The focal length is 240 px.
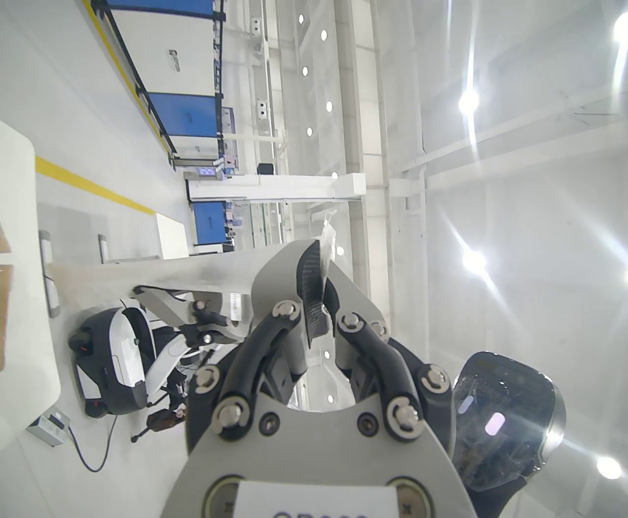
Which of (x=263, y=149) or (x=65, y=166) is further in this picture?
(x=263, y=149)

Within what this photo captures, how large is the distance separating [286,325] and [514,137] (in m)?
5.154

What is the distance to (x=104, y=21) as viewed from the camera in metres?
1.874

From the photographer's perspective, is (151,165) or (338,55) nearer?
(151,165)

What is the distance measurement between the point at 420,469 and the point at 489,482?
432 millimetres

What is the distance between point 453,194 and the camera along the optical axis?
4592 mm

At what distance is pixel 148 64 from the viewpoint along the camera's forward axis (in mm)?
2479

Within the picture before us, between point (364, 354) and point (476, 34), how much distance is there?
5873mm

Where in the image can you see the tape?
[172, 275]

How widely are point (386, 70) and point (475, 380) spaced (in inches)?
266.31

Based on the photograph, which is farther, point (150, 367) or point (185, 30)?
point (185, 30)

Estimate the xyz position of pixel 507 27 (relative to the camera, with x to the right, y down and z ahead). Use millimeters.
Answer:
(2928, -3662, 3238)

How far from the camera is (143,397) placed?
1.486 m

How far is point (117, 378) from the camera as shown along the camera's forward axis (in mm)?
1282

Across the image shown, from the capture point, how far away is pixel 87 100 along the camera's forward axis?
1761 millimetres

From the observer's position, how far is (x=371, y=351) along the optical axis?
0.077 m

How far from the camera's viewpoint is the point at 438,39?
4.127 meters

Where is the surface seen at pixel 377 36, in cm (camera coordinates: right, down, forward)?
(128.9, -517.4, 516.4)
